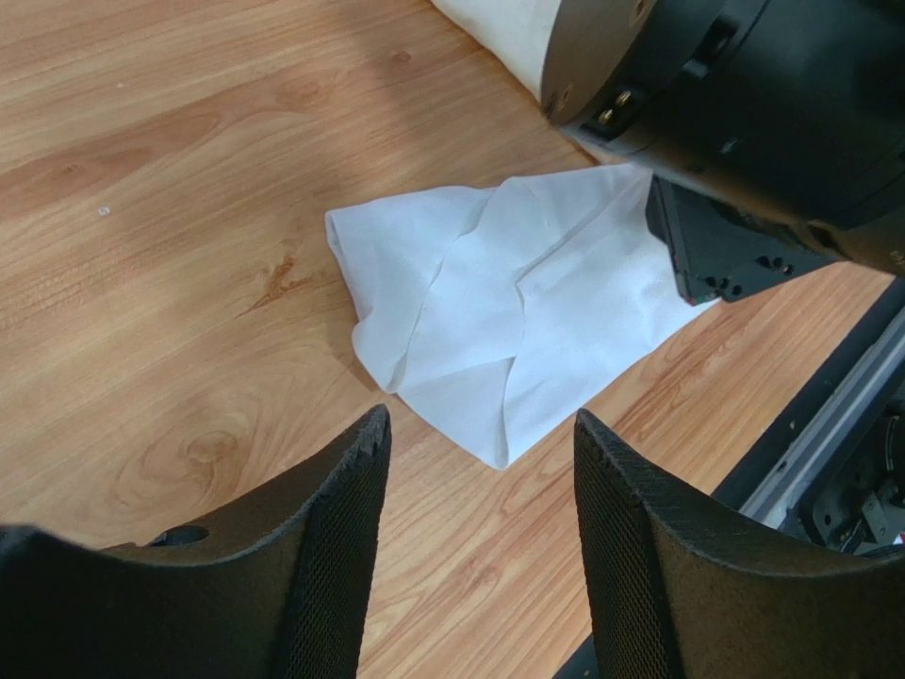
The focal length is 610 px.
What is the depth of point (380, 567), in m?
0.234
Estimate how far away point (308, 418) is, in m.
0.227
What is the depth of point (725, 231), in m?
0.204
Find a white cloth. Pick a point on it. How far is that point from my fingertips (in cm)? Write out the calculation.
Where the fingertips would meet: at (480, 423), depth ≈ 14.9 cm
White cloth: at (510, 279), depth ≈ 27.3 cm
Ahead = object depth − fingertip depth = 27.3 − 14.9 = 12.4 cm
Right of the fingertips ≈ 1.3 cm
Down from the fingertips ≈ -4.8 cm
Total distance = √(ahead² + right² + down²) = √(12.4² + 1.3² + (-4.8)²) = 13.4 cm
